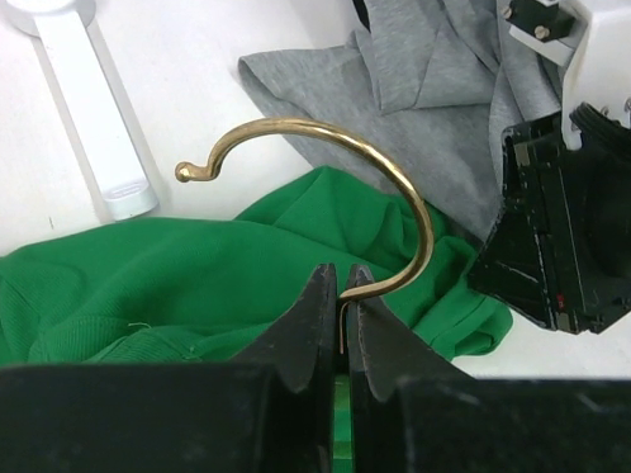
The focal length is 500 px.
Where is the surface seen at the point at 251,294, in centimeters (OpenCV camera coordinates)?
(-3.7, 3.3, 29.1)

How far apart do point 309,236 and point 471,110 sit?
0.152 metres

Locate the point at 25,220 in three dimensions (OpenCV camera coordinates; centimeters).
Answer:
(-18.4, -1.1, 32.2)

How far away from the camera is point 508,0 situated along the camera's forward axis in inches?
11.05

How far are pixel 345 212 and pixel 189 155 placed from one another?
11.9cm

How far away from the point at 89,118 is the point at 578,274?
302 millimetres

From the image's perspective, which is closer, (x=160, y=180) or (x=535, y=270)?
(x=535, y=270)

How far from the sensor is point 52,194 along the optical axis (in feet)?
1.078

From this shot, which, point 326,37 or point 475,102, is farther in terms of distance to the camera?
point 326,37

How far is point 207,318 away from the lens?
0.934ft

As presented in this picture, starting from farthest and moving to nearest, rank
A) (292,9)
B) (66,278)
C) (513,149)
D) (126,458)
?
(292,9)
(66,278)
(513,149)
(126,458)

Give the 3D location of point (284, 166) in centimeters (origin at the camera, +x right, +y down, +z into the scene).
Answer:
(-2.2, -5.0, 35.6)

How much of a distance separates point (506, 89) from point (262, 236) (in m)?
0.185

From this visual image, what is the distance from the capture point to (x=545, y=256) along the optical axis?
220 mm

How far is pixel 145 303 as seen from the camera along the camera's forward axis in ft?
0.893

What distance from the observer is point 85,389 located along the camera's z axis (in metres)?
0.035

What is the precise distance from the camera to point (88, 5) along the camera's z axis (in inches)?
14.22

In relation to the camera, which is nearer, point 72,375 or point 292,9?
point 72,375

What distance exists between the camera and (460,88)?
0.331 meters

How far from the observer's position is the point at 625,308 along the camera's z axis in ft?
0.730

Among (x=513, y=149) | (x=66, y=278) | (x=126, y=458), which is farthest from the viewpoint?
(x=66, y=278)

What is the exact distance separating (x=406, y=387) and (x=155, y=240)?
269mm

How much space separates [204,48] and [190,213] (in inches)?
5.27
